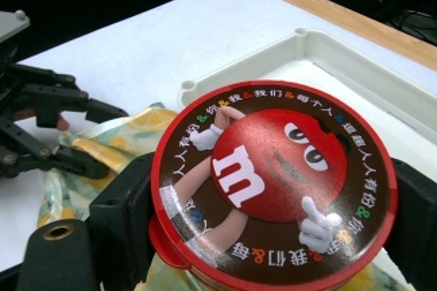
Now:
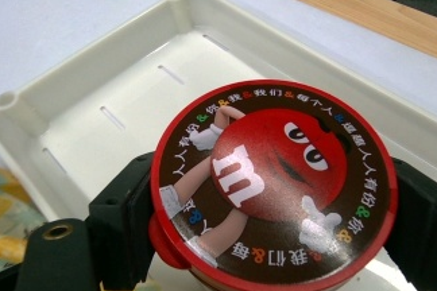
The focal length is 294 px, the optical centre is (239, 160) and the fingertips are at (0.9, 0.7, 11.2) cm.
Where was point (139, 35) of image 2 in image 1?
[270, 57]
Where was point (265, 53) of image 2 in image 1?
[363, 79]
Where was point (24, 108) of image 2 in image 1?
[196, 93]
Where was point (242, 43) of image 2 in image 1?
[344, 71]
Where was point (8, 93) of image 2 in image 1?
[190, 81]
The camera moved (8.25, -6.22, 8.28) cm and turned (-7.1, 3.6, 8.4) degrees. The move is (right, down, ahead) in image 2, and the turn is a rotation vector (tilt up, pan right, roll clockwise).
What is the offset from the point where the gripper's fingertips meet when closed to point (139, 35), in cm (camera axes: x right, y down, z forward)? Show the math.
Match in image 1: (270, 57)
Lens distortion: small
With the camera's turn undone = (270, 57) rotated by (7.1, -3.6, -8.4) degrees = (234, 12)
Disparity in x = 234 − 139 = 95 px
Pixels from centre = 234 − 239 = -5 px
Depth = (focal length × move right − pixels from centre × move ahead) / disparity = (294 × 8.25 − (-5) × 8.28) / 95 = (2425.5 − (-41.4)) / 95 = 2466.9 / 95 = 26.0 cm
Right of the camera = (x − centre x) × depth / focal length = (139 − 239) × 26.0 / 294 = -8.8 cm
Down from the camera = (y − centre y) × depth / focal length = (35 − 160) × 26.0 / 294 = -11.1 cm
Offset = (right, down, depth) − fingertips = (-8.8, -11.1, 26.0) − (0.9, 0.7, 11.2) = (-9.7, -11.8, 14.8) cm
Would the fingertips close on that exact spot? no
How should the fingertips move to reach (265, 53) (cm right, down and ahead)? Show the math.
Match in image 1: (363, 79)
Lens distortion: small
With the camera's turn undone = (363, 79) rotated by (7.1, -3.6, -8.4) degrees = (331, 24)
Disparity in x = 331 − 265 = 66 px
Pixels from centre = 331 − 239 = 92 px
Depth = (focal length × move right − pixels from centre × move ahead) / disparity = (294 × 8.25 − 92 × 8.28) / 66 = (2425.5 − 761.76) / 66 = 1663.74 / 66 = 25.2 cm
Right of the camera = (x − centre x) × depth / focal length = (265 − 239) × 25.2 / 294 = 2.2 cm
Down from the camera = (y − centre y) × depth / focal length = (53 − 160) × 25.2 / 294 = -9.2 cm
Offset = (right, down, depth) − fingertips = (2.2, -9.2, 25.2) − (0.9, 0.7, 11.2) = (1.3, -9.9, 14.0) cm
Would the fingertips close on that exact spot? no
